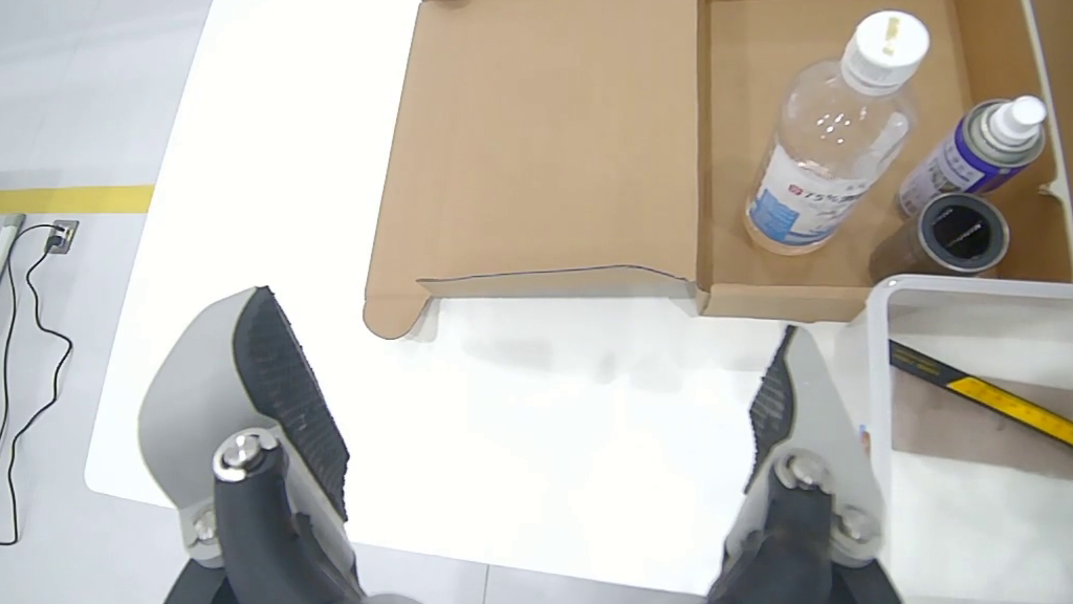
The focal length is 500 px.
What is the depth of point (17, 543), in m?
1.301
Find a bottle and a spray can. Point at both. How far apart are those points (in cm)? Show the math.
Bottle: at (836, 151), depth ≈ 24.6 cm
Spray can: at (972, 155), depth ≈ 27.7 cm
Gap in the image plane ≈ 10.1 cm
Depth gap = 27.7 - 24.6 = 3.1 cm
Straight-line distance = sqrt(gap in the image plane^2 + depth gap^2) = sqrt(10.1^2 + 3.1^2) = 10.6 cm
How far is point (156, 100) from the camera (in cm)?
165.4
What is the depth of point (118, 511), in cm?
126.4
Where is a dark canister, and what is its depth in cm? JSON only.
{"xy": [962, 238], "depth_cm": 29.5}
